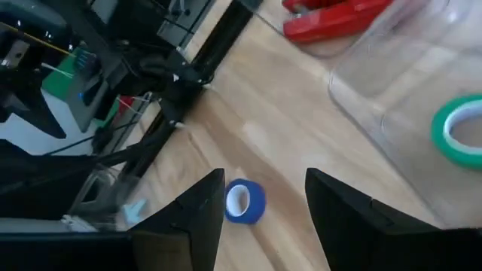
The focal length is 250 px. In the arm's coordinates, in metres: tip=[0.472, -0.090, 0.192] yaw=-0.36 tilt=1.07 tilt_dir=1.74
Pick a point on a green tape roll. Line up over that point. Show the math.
Green tape roll: at (459, 129)
Where the gripper would land: (393, 225)
Gap right in the picture ≈ 0.076 m
Gap up in the picture ≈ 0.074 m
Picture right, in the arm's axes = (cos(yaw), sin(yaw)) = (cos(-0.36), sin(-0.36)) = (0.936, -0.352)
Picture up, in the arm's axes = (-sin(yaw), cos(yaw)) = (0.352, 0.936)
Move = gap right × picture right + gap up × picture up = 0.076 × (0.936, -0.352) + 0.074 × (0.352, 0.936) = (0.097, 0.043) m
Target = tip + move = (0.472, -0.090) + (0.097, 0.043) = (0.569, -0.047) m
Length of the move = √(0.097² + 0.043²) = 0.106 m
Lined up to begin with (within 0.02 m)? 0.106 ≥ 0.02, so no
